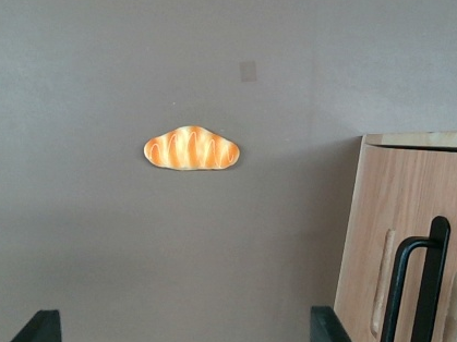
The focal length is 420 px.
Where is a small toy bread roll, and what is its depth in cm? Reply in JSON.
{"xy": [192, 149], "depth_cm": 59.2}
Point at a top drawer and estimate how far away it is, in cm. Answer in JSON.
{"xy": [384, 219], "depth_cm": 49.5}
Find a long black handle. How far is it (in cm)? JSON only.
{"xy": [427, 297], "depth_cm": 36.7}
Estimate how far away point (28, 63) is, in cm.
62.9
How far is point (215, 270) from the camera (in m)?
0.633
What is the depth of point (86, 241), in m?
0.638
